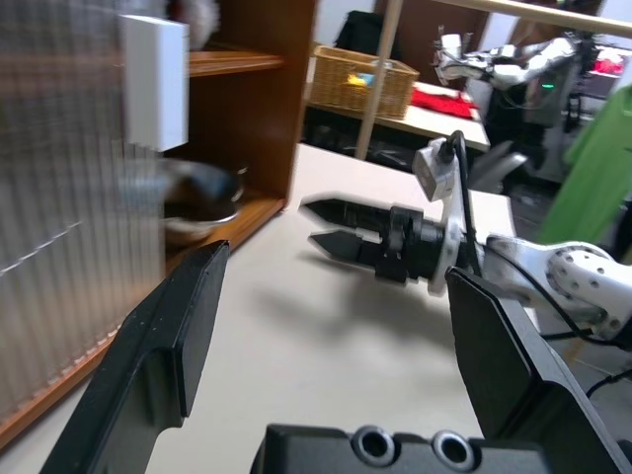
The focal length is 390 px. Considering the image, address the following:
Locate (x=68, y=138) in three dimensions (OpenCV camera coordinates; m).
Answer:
(-0.105, -0.042, 0.164)

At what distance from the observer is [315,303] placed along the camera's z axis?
33.1 centimetres

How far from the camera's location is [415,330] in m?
0.32

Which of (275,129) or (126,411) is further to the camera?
(275,129)

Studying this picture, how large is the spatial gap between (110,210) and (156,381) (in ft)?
0.52

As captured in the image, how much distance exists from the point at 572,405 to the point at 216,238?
0.31 meters

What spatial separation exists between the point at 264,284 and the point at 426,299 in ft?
0.49

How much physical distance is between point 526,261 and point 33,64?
0.32m

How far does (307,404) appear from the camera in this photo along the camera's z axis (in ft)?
0.81

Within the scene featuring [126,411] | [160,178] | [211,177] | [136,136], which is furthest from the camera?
[211,177]

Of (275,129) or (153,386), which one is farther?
(275,129)

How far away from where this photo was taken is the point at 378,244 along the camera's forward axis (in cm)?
34.4

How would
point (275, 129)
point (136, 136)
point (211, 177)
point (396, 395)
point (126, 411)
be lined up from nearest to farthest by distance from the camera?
point (126, 411) < point (136, 136) < point (396, 395) < point (211, 177) < point (275, 129)

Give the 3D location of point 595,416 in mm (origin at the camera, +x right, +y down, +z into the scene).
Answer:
(48, 30, 65)

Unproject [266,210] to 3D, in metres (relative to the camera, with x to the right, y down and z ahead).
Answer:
(-0.052, -0.029, 0.412)

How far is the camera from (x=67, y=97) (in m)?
0.16

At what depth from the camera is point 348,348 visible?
0.29m

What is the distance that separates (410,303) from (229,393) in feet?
0.59

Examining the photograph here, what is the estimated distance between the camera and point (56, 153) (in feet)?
0.53

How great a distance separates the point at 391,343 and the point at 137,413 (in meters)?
0.26

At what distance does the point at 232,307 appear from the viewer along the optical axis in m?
0.31

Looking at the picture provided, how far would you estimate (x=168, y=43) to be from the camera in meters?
0.17
